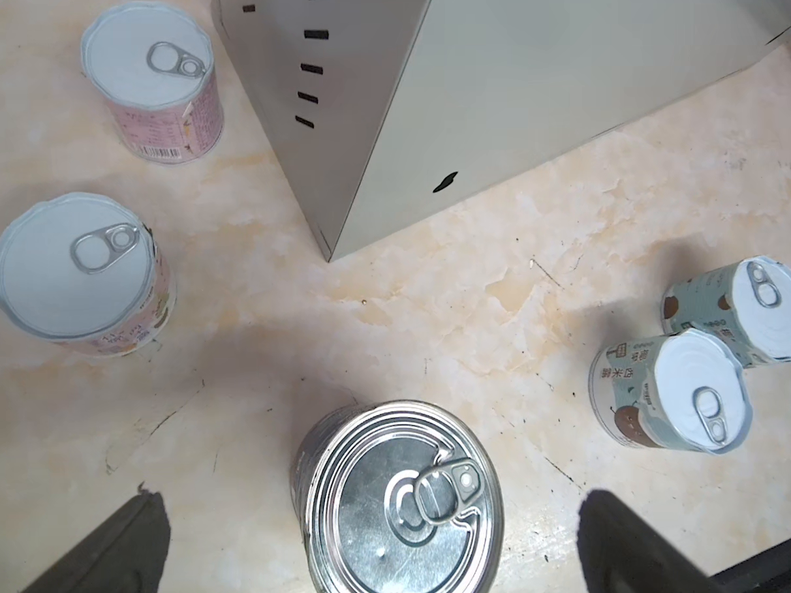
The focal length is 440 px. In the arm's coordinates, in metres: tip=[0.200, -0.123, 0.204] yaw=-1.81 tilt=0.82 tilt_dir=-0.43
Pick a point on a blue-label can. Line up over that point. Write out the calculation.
Blue-label can: at (402, 513)
Going straight down, the gripper lands at: (321, 483)
Error right in the image ≈ 0.034 m
Error up in the image ≈ -0.011 m
Image right, in the arm's axes = (cos(yaw), sin(yaw)) = (cos(-1.81), sin(-1.81)) = (-0.237, -0.972)
Image up, in the arm's axes = (-sin(yaw), cos(yaw)) = (0.972, -0.237)
Move = error right × image right + error up × image up = 0.034 × (-0.237, -0.972) + (-0.011) × (0.972, -0.237) = (-0.019, -0.030) m
Target = tip + move = (0.200, -0.123) + (-0.019, -0.030) = (0.181, -0.153) m
Length of the move = √((-0.019)² + (-0.030)²) = 0.036 m
Already lined up (within 0.02 m)? 0.036 ≥ 0.02, so no
